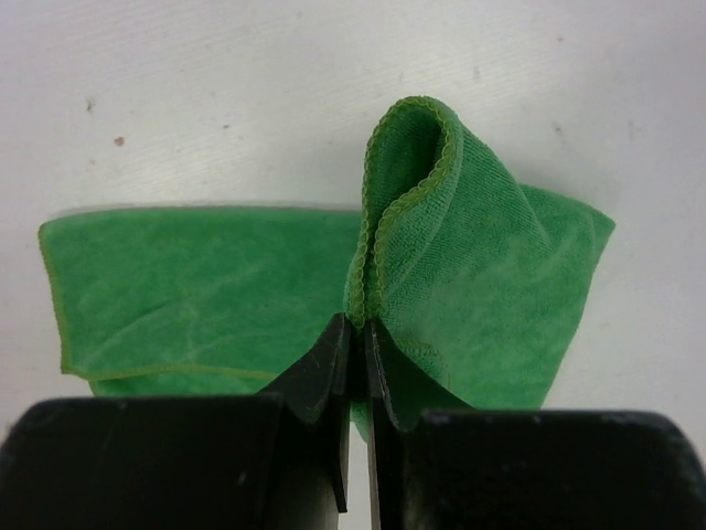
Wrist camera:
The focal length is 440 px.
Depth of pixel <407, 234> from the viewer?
15.8 centimeters
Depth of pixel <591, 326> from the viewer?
29.4 centimeters
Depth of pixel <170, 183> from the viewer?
28.3 centimeters
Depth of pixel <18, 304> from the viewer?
31.8 centimeters
